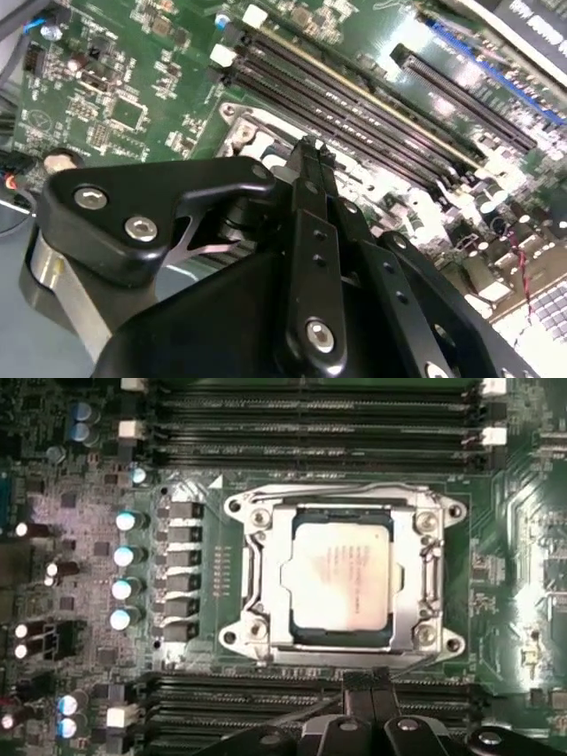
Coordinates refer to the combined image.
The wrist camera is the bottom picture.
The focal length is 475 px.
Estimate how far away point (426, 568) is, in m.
0.194
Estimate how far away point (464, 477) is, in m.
0.202
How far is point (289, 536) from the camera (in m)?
0.196
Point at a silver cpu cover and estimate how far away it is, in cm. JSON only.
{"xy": [421, 574], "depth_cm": 19.3}
